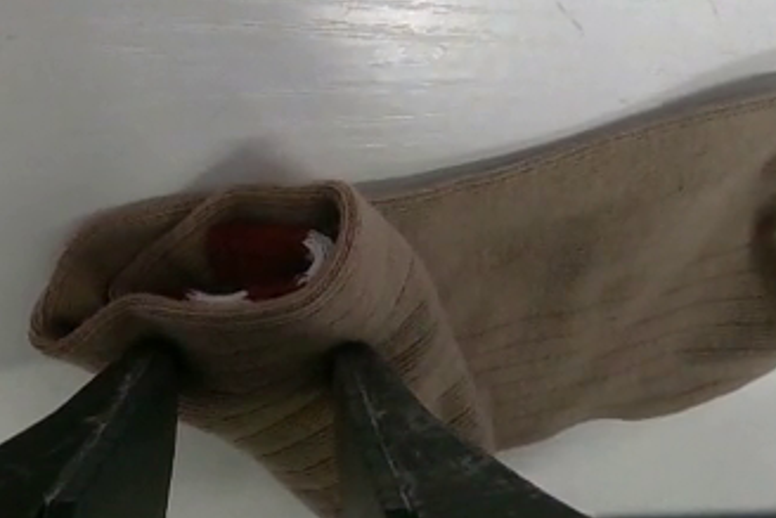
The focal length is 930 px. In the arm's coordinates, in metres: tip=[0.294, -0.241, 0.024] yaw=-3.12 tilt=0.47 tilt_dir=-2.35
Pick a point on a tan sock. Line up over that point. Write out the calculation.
Tan sock: at (621, 273)
Going straight down, the gripper lands at: (251, 357)
Gap right in the picture ≈ 0.079 m
Gap up in the picture ≈ -0.008 m (measured in the arm's xy plane; from this camera angle, the point appears above the landing spot)
Picture right, in the arm's axes = (cos(yaw), sin(yaw)) = (cos(-3.12), sin(-3.12)) = (-1.000, -0.022)
Picture up, in the arm's axes = (-sin(yaw), cos(yaw)) = (0.022, -1.000)
Move = gap right × picture right + gap up × picture up = 0.079 × (-1.000, -0.022) + (-0.008) × (0.022, -1.000) = (-0.079, 0.006) m
Goal = tip + move = (0.294, -0.241) + (-0.079, 0.006) = (0.215, -0.235) m
Length of the move = √((-0.079)² + 0.006²) = 0.079 m
Lined up already (within 0.02 m)? 0.079 ≥ 0.02, so no
